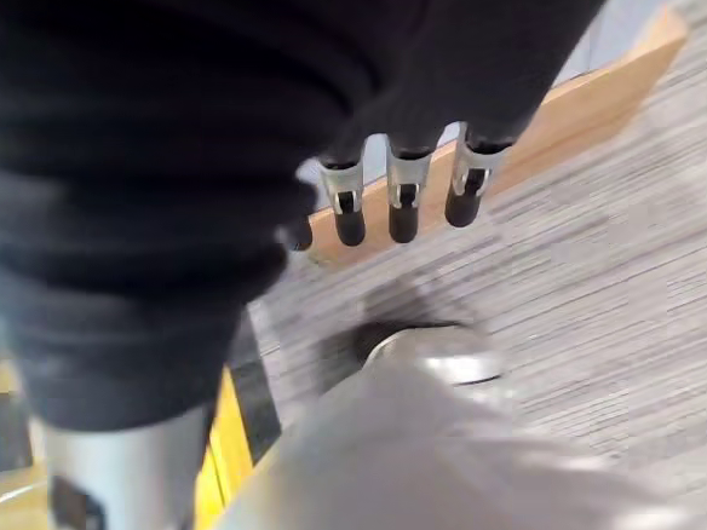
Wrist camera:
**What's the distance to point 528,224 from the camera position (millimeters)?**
It's 602 millimeters away.

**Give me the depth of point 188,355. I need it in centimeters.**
The depth is 6.3 centimeters.

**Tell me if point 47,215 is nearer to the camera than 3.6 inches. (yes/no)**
yes

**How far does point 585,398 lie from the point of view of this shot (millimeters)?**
534 millimeters, roughly.

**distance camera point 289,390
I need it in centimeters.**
Depth: 58.9 centimeters.

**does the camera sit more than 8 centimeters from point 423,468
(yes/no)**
yes

